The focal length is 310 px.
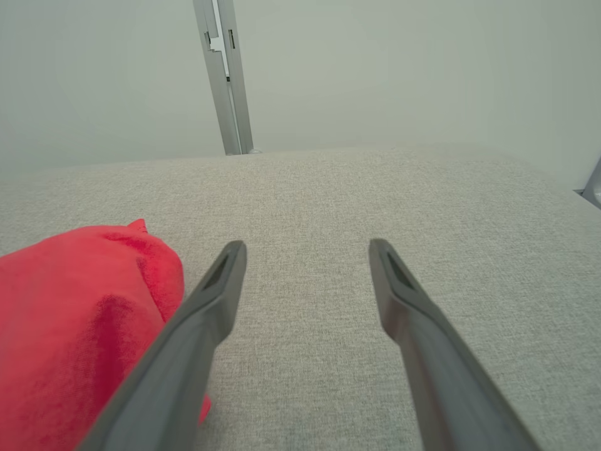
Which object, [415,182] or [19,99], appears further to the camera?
[19,99]

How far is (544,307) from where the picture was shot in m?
0.210

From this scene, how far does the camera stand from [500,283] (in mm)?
226

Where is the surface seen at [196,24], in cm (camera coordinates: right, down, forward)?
(-21.3, -41.0, 61.3)

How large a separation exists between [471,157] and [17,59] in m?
0.906

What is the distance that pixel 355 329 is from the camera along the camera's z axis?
0.199m

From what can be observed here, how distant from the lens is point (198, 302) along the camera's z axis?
3.17 inches

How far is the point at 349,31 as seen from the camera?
63.6 cm

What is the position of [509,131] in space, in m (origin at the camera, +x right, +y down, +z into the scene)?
(0.523, -0.236, 0.768)

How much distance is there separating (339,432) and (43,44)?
2.855 feet

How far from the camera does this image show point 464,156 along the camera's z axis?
415mm

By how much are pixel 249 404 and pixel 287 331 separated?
0.047 m

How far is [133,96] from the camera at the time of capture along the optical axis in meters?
0.685

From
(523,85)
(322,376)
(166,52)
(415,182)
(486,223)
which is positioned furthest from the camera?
(523,85)

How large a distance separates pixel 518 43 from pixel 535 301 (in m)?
0.698

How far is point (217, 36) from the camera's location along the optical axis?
0.631m

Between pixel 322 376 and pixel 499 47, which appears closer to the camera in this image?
pixel 322 376

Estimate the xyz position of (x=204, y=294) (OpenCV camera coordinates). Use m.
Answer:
(-0.026, 0.019, 0.083)

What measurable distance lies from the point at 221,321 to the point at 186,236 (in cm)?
20.8

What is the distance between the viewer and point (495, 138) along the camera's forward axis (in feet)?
2.556

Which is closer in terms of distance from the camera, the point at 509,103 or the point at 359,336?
the point at 359,336

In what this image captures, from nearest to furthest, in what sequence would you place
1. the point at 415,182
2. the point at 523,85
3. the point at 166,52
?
the point at 415,182
the point at 166,52
the point at 523,85

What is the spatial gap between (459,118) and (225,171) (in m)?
0.632
